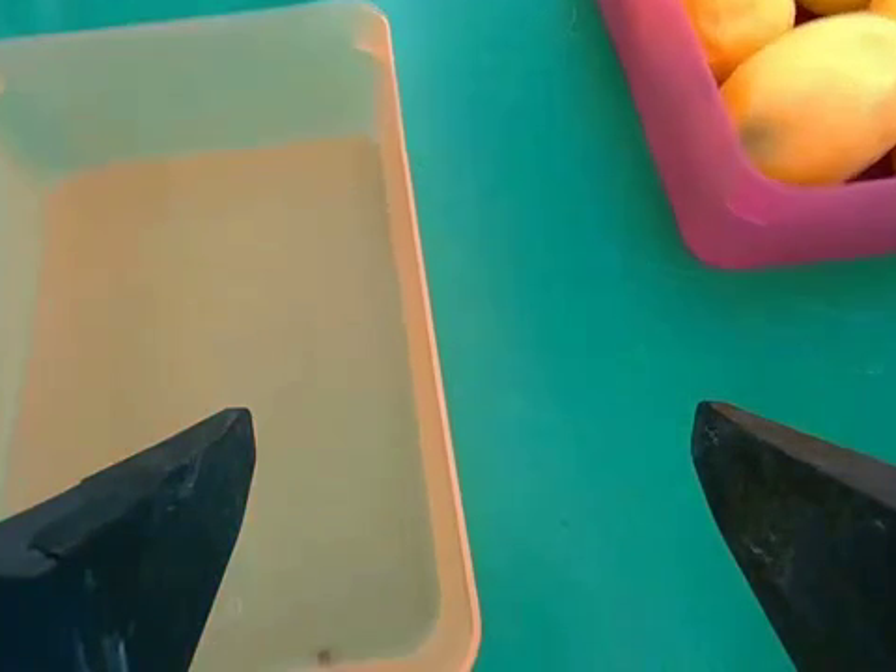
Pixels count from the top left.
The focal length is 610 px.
**How far off is the pink tray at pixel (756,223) from the fingertips in each gripper direction?
[a] right: 0.122 m, up: 0.015 m and forward: 0.132 m
[b] left: 0.122 m, up: 0.015 m and forward: 0.132 m**
a

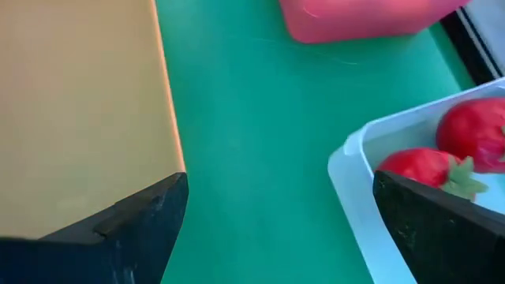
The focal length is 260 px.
**How far off is the pink basket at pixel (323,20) from the fingertips in each gripper direction?
[a] right: 0.053 m, down: 0.076 m and forward: 0.152 m
[b] left: 0.053 m, up: 0.076 m and forward: 0.152 m
[c] right: 0.053 m, up: 0.076 m and forward: 0.152 m
[d] left: 0.053 m, down: 0.076 m and forward: 0.152 m**
c

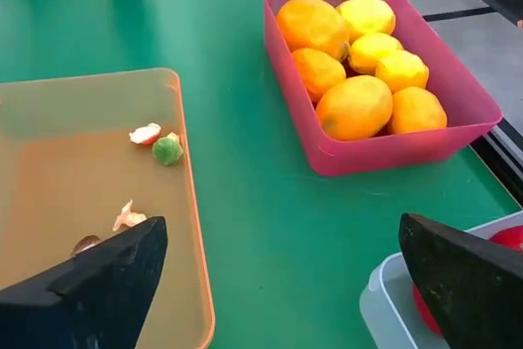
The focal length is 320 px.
**How far off is the yellow lemon at pixel (400,69) from the fingertips in each gripper direction?
[a] right: 0.162 m, up: 0.043 m and forward: 0.284 m
[b] right: 0.162 m, down: 0.043 m and forward: 0.284 m
[c] left: 0.162 m, up: 0.043 m and forward: 0.284 m
[d] left: 0.162 m, down: 0.043 m and forward: 0.284 m**
a

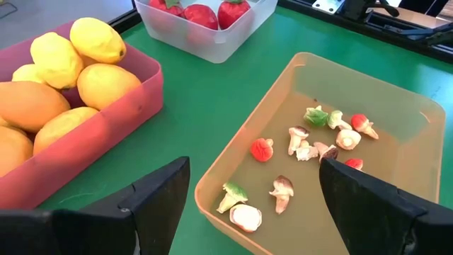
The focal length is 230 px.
**How far off is the tan tray at pixel (315,82) from the fingertips in each gripper direction?
[a] left: 0.115 m, up: 0.006 m and forward: 0.237 m
[b] right: 0.115 m, up: 0.006 m and forward: 0.237 m**
b

